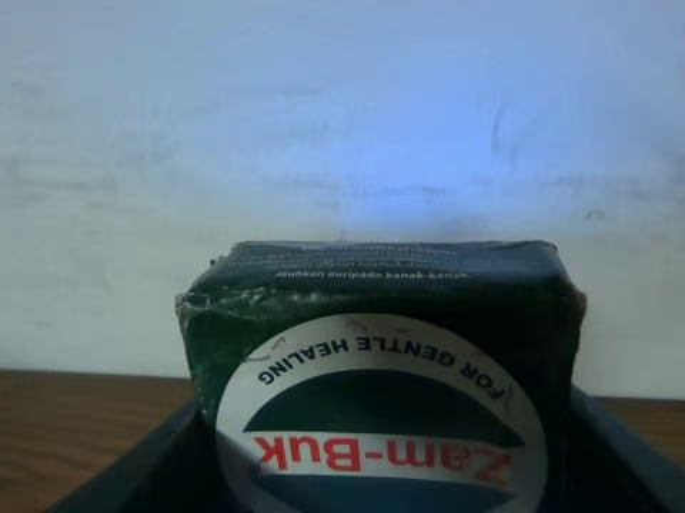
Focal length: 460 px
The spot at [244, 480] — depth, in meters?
0.084
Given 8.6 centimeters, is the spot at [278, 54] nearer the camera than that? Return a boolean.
False
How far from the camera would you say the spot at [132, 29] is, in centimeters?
15.9
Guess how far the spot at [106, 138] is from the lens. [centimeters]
18.8
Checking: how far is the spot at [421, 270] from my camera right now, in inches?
2.8
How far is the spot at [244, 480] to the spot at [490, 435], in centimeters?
4.4
